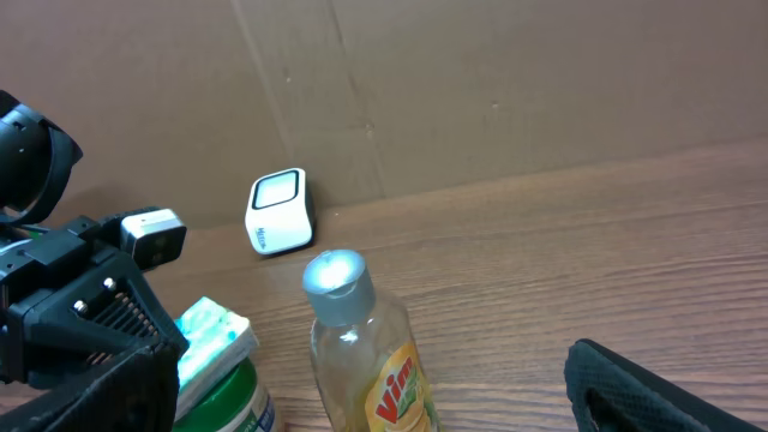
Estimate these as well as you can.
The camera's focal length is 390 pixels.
What planar move lines the claw up with the bottle at 366,365, no forward motion?
A) left: 7 mm; down: 72 mm
B) left: 7 mm; up: 72 mm
-> A
What is the projected distance from the fingertips to the bottle at 366,365 along the approach direction?
A) 44 mm
B) 67 mm
C) 28 mm
-> B
